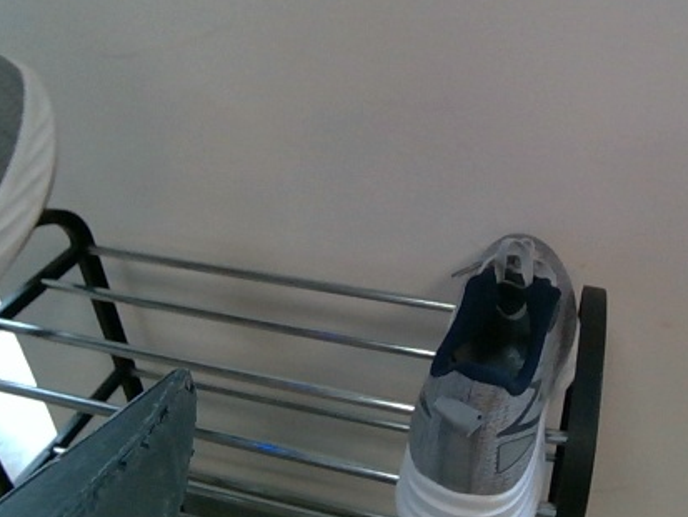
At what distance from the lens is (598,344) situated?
16.96 inches

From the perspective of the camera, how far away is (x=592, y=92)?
453mm

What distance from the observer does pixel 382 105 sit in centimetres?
51.0

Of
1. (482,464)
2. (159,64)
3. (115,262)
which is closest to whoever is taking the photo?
(482,464)

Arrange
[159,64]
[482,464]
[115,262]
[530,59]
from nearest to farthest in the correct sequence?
1. [482,464]
2. [530,59]
3. [159,64]
4. [115,262]

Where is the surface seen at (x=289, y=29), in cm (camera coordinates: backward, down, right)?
(-50.4, -17.3, -4.1)

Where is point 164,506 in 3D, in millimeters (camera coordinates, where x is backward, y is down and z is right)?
(-92, 33, -24)

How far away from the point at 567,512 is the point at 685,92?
291 millimetres

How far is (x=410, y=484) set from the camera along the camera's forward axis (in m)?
0.382

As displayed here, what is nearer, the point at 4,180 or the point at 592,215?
the point at 4,180

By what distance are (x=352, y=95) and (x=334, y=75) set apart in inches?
0.81

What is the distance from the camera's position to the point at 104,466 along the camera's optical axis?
0.261ft

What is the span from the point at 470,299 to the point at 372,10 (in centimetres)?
22.2

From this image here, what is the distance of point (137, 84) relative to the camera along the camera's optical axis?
579 millimetres

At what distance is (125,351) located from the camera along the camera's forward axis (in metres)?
0.641

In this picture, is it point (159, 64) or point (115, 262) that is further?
point (115, 262)

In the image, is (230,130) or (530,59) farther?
(230,130)

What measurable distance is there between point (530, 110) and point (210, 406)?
488mm

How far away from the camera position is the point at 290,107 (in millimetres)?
539

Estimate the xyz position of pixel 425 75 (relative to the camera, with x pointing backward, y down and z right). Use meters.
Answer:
(-0.486, -0.136, 0.061)

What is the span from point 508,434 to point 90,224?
492mm

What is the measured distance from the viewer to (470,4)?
1.469 ft

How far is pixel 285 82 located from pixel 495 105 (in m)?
0.167
